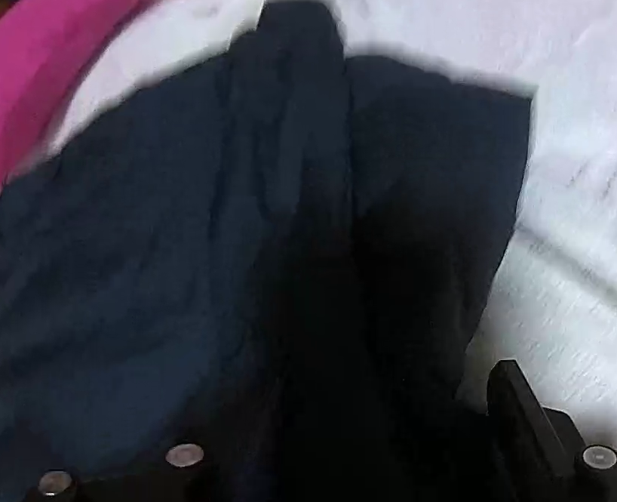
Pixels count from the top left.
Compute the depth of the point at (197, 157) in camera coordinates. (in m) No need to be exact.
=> The camera is 0.20 m from the point at (197, 157).
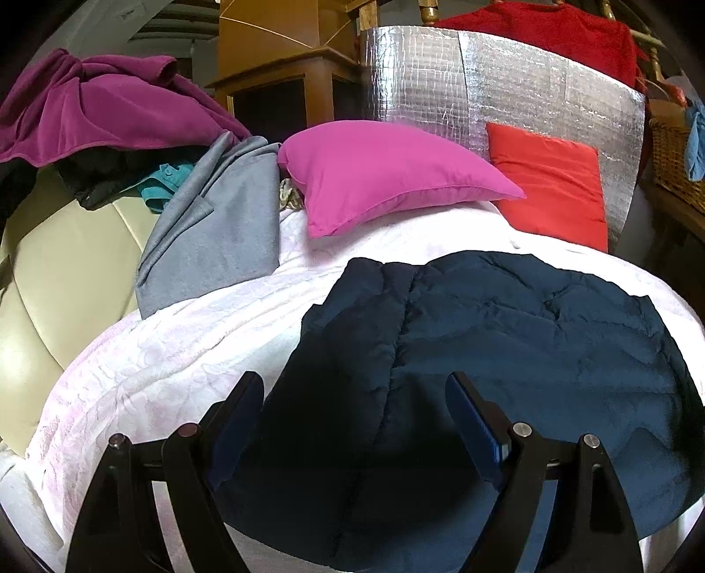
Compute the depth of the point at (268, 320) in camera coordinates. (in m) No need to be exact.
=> The camera is 0.31 m from the point at (268, 320).
